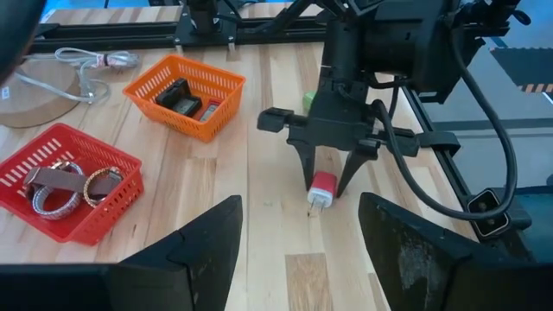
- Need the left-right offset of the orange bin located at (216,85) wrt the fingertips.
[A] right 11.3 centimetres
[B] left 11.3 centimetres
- [B] left 11.3 centimetres
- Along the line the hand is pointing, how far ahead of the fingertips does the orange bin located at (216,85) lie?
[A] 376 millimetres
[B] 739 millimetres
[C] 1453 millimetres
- [A] 376 millimetres
